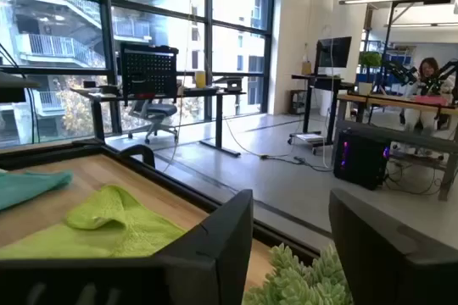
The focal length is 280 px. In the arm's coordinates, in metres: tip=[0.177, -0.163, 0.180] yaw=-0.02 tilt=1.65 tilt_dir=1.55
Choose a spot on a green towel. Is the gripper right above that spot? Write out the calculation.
Green towel: pixel (109, 228)
Spot straight below the gripper: below the image
Error right in the image ≈ -0.224 m
Error up in the image ≈ 0.247 m
Image right, in the arm's axes = (cos(yaw), sin(yaw)) = (cos(-0.02), sin(-0.02)) = (1.000, -0.020)
Image up, in the arm's axes = (-sin(yaw), cos(yaw)) = (0.020, 1.000)
Move = error right * image right + error up * image up = -0.224 * (1.000, -0.020) + 0.247 * (0.020, 1.000) = (-0.219, 0.251) m
Goal = tip + move = (0.177, -0.163) + (-0.219, 0.251) = (-0.042, 0.088) m
Distance to move = sqrt((-0.219)^2 + 0.251^2) = 0.333 m
Lined up (within 0.02 m)? 0.333 >= 0.02, so no
